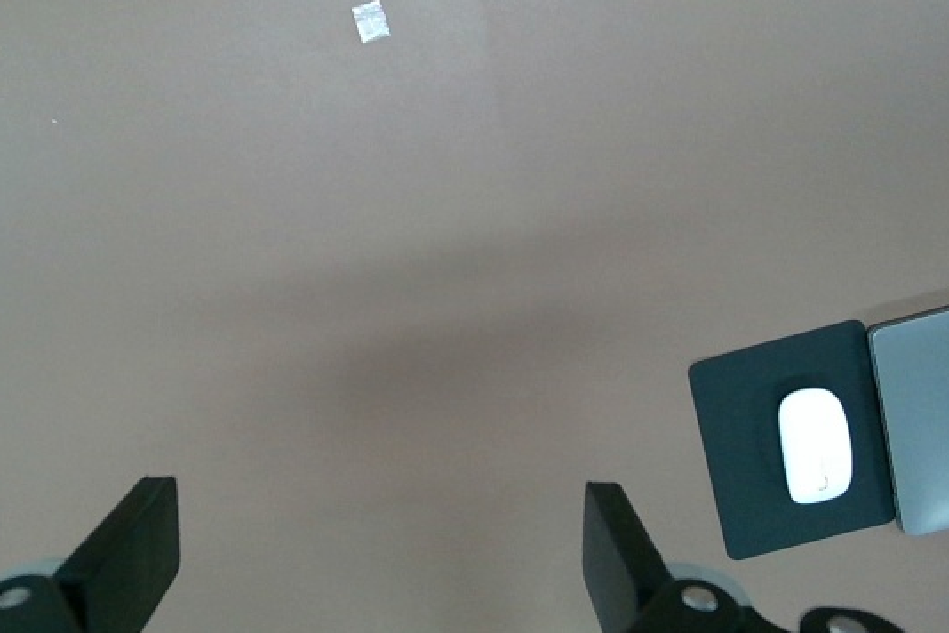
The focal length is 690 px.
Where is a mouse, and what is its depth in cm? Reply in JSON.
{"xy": [814, 445], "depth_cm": 62.3}
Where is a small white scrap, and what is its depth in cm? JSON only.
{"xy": [370, 20], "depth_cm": 56.6}
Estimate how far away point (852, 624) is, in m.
0.095
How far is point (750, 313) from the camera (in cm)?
61.2
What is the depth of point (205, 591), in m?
0.655
